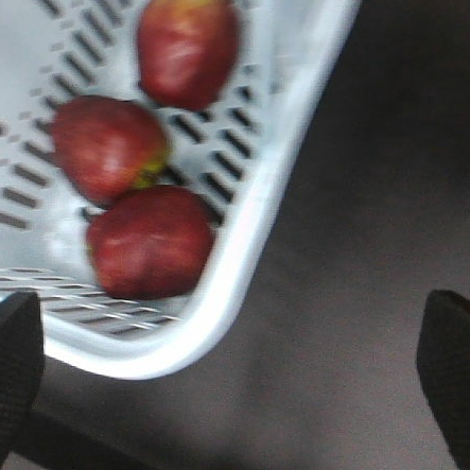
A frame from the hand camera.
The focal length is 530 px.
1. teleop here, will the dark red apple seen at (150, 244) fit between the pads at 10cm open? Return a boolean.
true
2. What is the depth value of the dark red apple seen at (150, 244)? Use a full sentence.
The dark red apple seen at (150, 244) appears at a camera distance of 12.1in.
